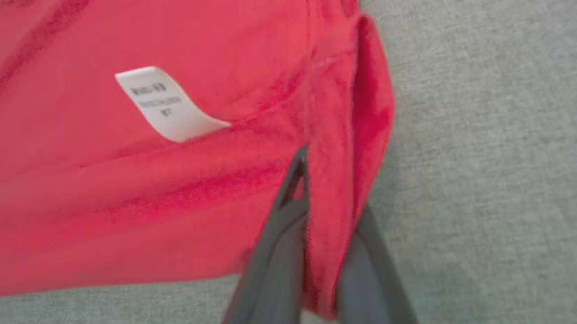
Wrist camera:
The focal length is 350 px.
distance from camera to the red garment at (x=85, y=28)?
(A) 41.8cm (B) 22.1cm
B
Roughly how much farther back than pixel (x=518, y=50) is pixel (x=109, y=186)?
(A) 2.2cm (B) 4.5cm (C) 1.1cm
B
Estimate the distance between the camera and pixel (x=69, y=174).
(A) 27.8cm (B) 70.5cm (C) 44.3cm (D) 17.5cm
D
Say how far pixel (x=261, y=55) is from the red garment at (x=85, y=28).
(A) 22.0cm (B) 35.9cm (C) 13.4cm (D) 8.2cm
C
From where this photo was taken, how far away is pixel (x=564, y=254)?
(A) 2.2cm (B) 4.7cm (C) 1.0cm (D) 10.2cm
D
Pixel (x=149, y=215) to pixel (x=109, y=186), how far? Report lengths in cm.
2.3cm
